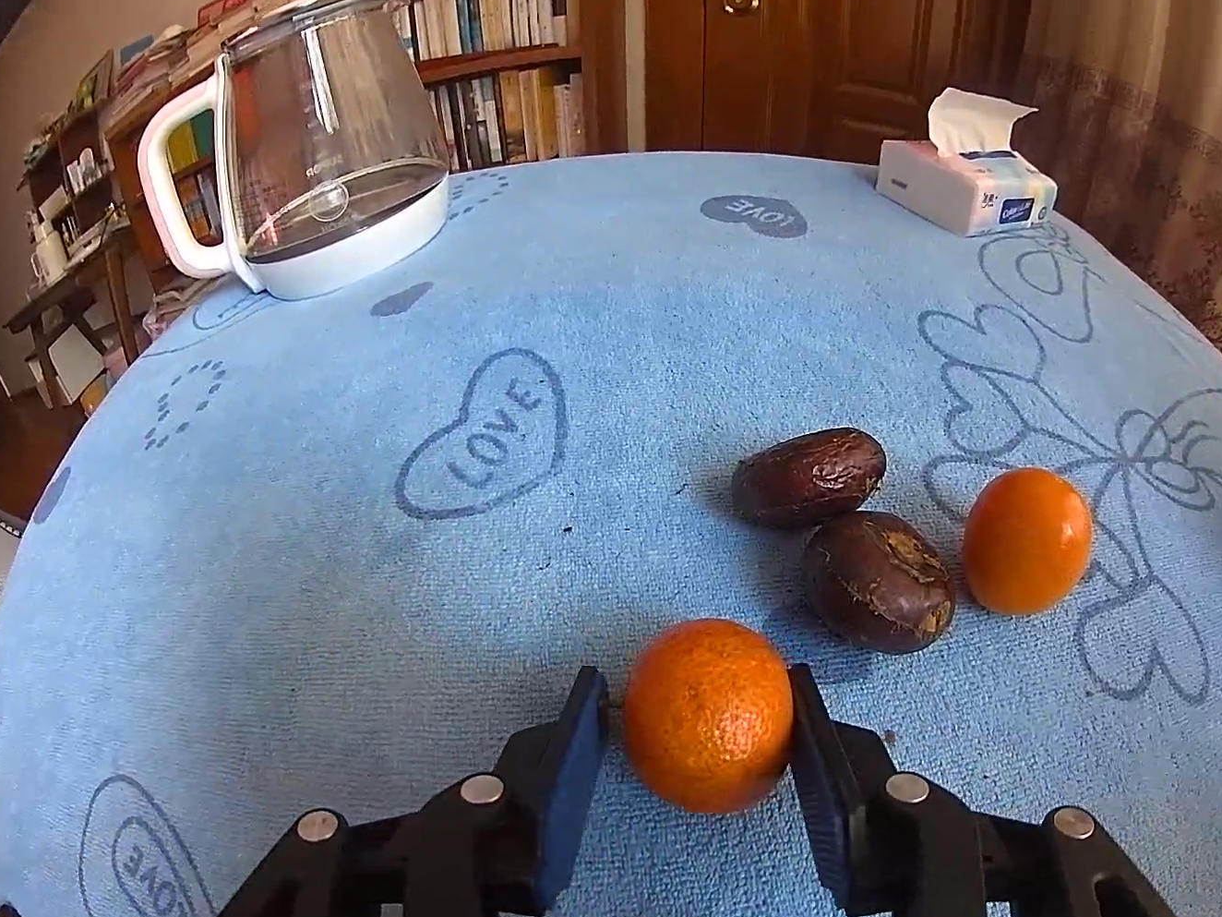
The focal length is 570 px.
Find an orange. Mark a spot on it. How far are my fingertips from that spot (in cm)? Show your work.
Where the fingertips would meet: pixel (693, 683), depth: about 13.1 cm
Orange: pixel (709, 715), depth: about 9.8 cm
Forward = object depth - fingertip depth = 9.8 - 13.1 = -3.3 cm
Right of the fingertips: about 0.3 cm
Down from the fingertips: about -0.3 cm
Total distance = sqrt(forward^2 + right^2 + down^2) = sqrt((-3.3)^2 + 0.3^2 + (-0.3)^2) = 3.3 cm
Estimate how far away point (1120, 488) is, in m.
0.18
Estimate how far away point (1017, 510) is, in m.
0.13
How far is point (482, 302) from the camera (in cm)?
23.8
